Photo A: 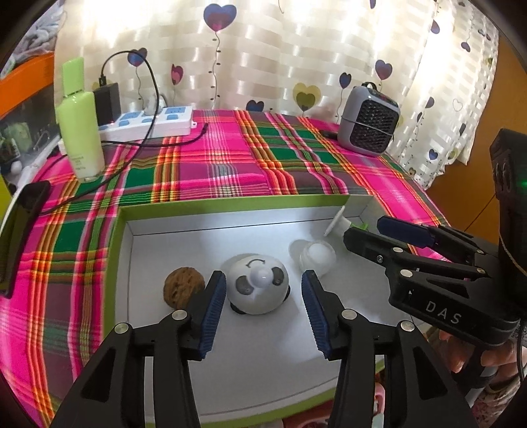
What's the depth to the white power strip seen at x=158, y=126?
24.5 cm.
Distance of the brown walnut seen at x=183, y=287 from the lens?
11.1 cm.
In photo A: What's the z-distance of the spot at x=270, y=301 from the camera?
12.6 cm.
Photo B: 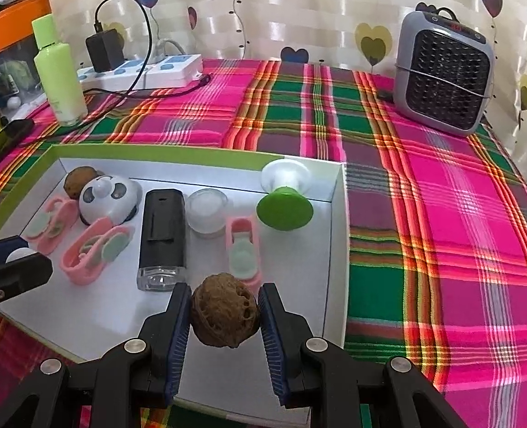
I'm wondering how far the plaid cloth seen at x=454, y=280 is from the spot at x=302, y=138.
17.2 cm.
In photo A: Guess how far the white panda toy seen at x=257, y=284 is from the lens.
12.5 cm.
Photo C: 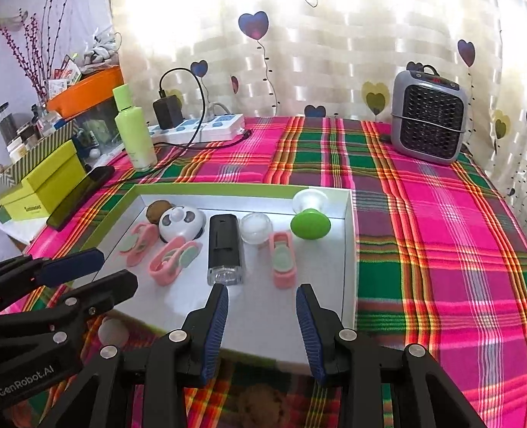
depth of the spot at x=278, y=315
15.4 cm.
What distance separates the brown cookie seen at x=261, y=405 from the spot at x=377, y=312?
10.2 cm.
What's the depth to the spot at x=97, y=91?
40.4 cm.
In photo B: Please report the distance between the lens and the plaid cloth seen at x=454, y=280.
15.5 cm.
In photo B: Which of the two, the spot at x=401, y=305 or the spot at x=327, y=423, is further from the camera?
The spot at x=401, y=305.
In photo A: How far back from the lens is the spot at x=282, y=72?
36.1 cm.
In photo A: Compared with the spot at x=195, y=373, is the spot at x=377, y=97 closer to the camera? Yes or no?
No.
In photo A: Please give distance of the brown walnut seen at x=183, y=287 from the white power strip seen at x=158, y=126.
25.0 cm.
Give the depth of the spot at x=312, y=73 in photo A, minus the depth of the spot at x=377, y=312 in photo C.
22.9 cm.
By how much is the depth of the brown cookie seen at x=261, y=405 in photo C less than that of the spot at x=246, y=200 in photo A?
6.3 cm.
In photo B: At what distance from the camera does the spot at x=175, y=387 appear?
6.8 cm.
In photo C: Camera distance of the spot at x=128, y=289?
12.0 cm.
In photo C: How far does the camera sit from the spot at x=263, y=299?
16.5 cm.
